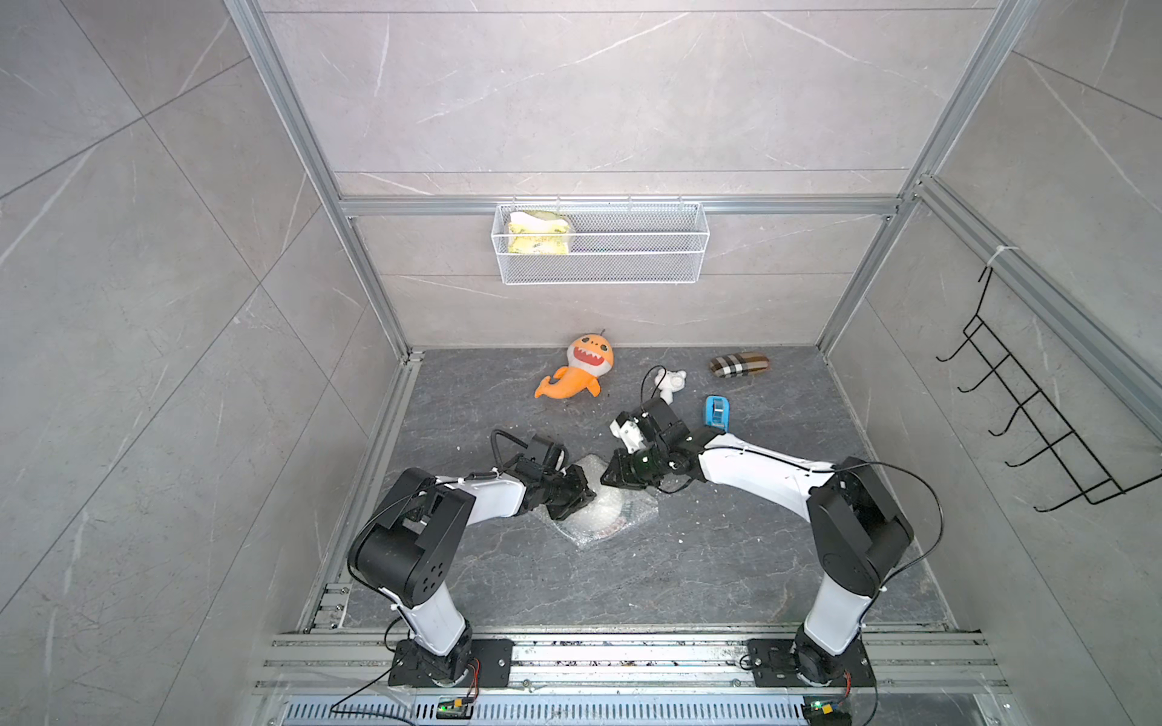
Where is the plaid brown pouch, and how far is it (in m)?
(733, 364), 1.144 m
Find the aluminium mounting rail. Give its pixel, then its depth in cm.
(325, 664), 76.5 cm
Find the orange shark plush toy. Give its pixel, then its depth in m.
(589, 356), 1.095 m
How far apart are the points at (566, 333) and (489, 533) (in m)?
0.56
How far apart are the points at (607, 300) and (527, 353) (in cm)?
26.6
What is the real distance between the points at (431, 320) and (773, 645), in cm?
107.4
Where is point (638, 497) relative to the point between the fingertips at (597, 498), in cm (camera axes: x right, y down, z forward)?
8.5, -0.6, -0.9
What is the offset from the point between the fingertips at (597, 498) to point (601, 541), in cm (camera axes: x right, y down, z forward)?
0.6, 6.9, -6.0
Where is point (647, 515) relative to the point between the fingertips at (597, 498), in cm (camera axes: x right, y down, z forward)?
10.1, 2.7, -2.6
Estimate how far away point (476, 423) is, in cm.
107.1
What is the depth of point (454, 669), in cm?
66.4
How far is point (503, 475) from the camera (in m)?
0.67
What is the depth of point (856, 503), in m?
0.54
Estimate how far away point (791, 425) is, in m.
1.07
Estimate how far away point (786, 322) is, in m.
1.20
